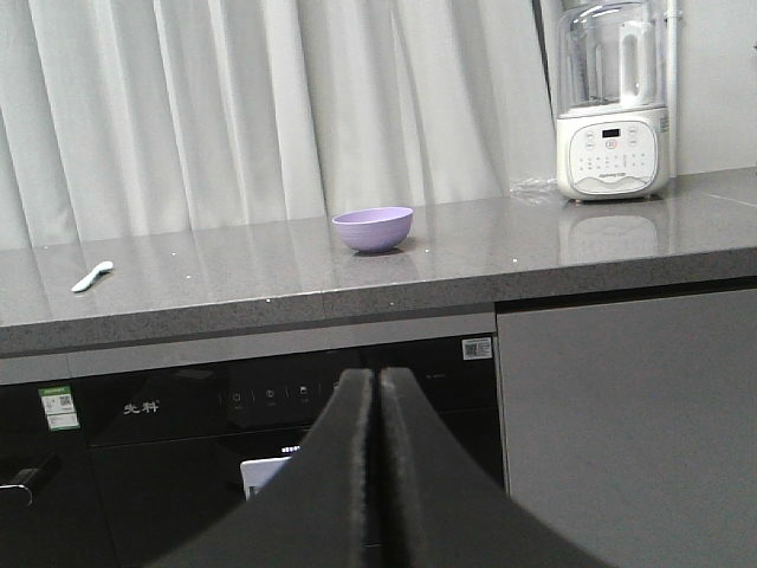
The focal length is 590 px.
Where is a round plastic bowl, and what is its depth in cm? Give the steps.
Location: (376, 230)
Edges: (336, 229), (408, 229)
Apparent size = 408 − 336 = 72 px
Real size ≈ 11.5 cm
Depth = focal length × real size ÷ apparent size = 590 × 11.5 ÷ 72 = 94.2 cm
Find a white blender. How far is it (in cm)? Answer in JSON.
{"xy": [610, 124], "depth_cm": 108.3}
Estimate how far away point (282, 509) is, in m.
0.069
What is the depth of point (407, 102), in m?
1.356
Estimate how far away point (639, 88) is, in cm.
108.5
